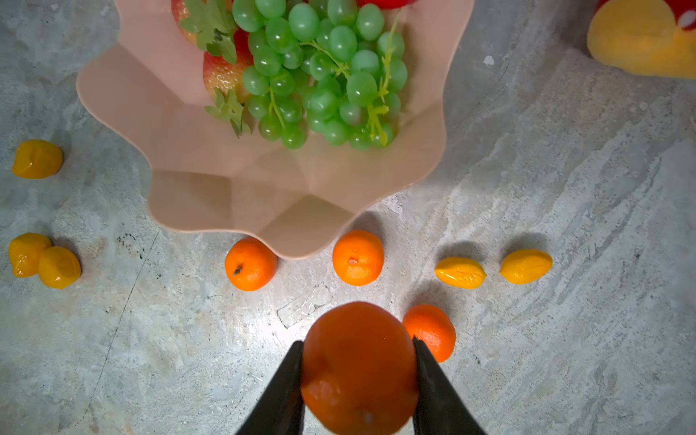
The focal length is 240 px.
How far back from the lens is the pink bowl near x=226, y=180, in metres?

0.195 metres.

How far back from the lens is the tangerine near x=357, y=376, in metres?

0.071 metres.

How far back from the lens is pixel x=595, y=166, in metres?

0.197 metres.

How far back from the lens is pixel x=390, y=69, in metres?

0.148 metres.

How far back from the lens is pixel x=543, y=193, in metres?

0.201 metres.

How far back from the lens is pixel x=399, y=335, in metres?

0.081 metres.

